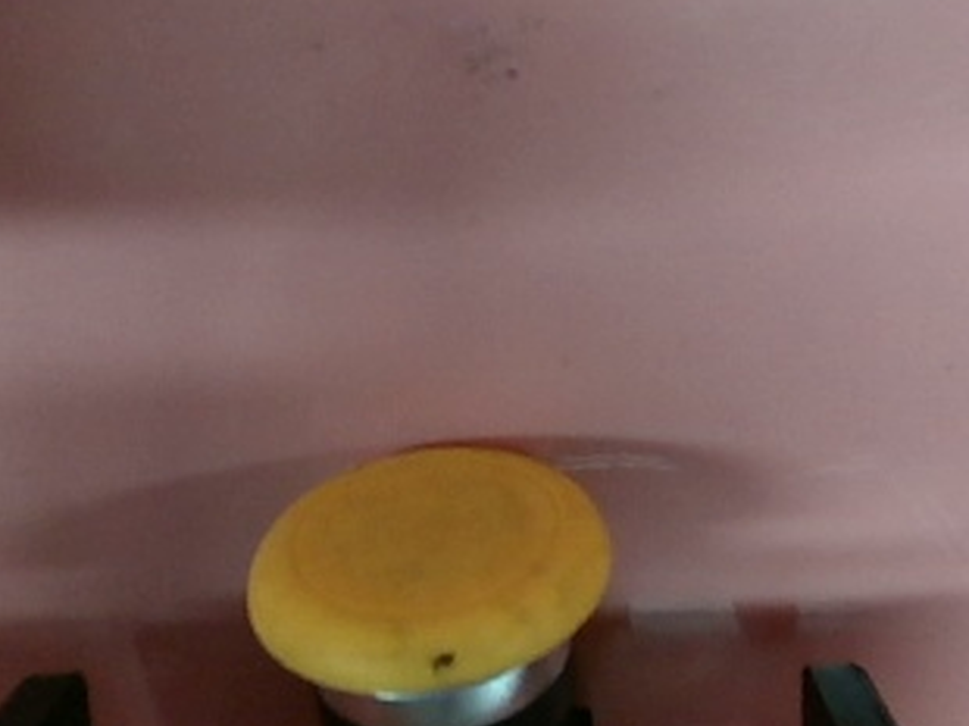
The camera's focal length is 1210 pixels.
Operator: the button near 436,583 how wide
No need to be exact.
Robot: roughly 4 cm
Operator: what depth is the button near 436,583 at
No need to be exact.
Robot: The depth is 13 cm.
